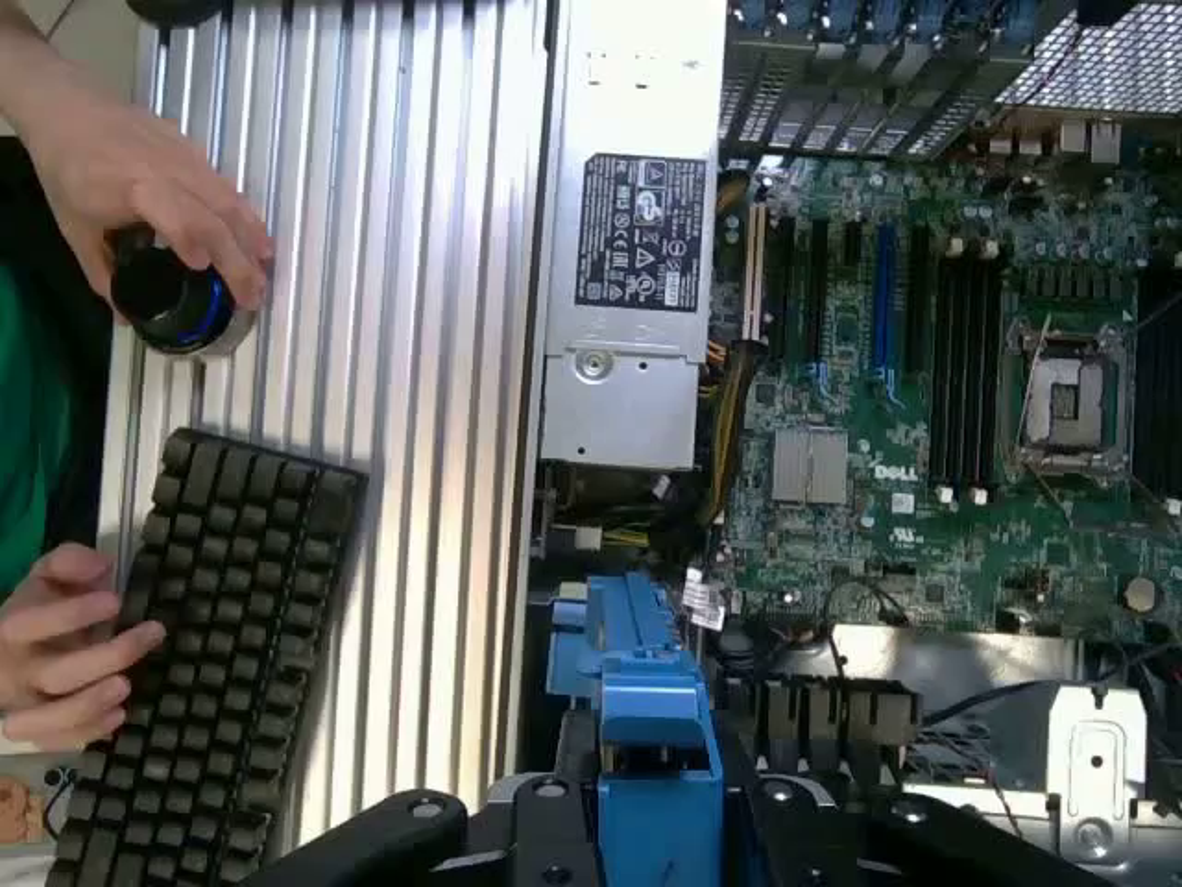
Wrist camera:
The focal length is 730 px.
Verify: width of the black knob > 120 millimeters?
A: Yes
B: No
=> B
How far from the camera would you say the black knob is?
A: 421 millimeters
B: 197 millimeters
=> A
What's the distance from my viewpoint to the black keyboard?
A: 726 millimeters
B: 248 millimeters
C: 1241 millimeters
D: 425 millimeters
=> D
